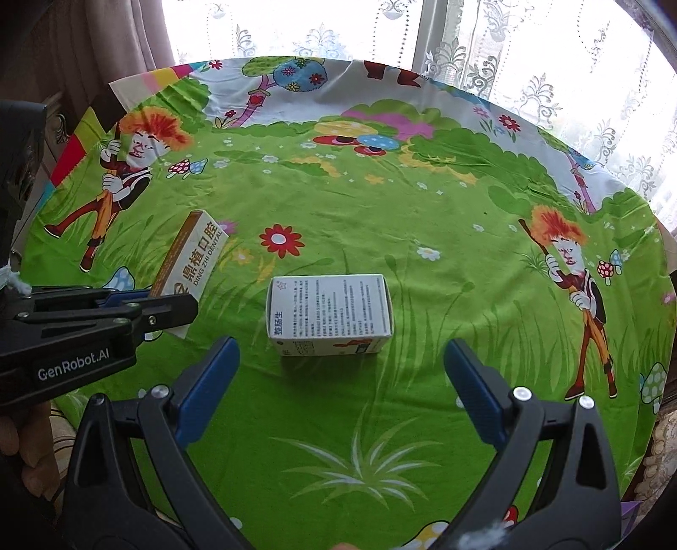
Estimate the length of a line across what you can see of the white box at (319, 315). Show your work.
Real span ≈ 7.0 cm
Endpoints: (266, 317), (392, 313)
Span in pixels = √((392 − 266)² + (317 − 313)²) = 126 px
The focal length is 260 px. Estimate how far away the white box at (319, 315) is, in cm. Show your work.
Distance = focal length × real span ÷ span in pixels = 260 × 7.0 ÷ 126 = 14.4 cm
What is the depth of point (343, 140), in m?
0.318
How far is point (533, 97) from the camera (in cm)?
32.6
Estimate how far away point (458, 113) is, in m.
0.348
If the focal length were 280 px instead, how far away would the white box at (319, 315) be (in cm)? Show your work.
Distance = focal length × real span ÷ span in pixels = 280 × 7.0 ÷ 126 = 15.6 cm
